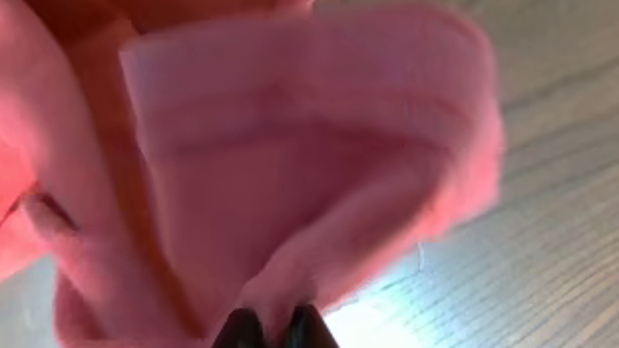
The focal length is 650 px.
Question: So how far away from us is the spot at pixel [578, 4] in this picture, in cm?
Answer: 31.6 centimetres

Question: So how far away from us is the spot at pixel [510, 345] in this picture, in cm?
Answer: 37.1 centimetres

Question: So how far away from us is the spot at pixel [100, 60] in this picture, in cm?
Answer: 28.2 centimetres

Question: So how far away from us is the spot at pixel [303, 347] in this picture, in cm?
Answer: 7.9 centimetres

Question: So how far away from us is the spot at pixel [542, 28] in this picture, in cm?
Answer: 31.8 centimetres

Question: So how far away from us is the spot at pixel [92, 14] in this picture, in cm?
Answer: 28.1 centimetres

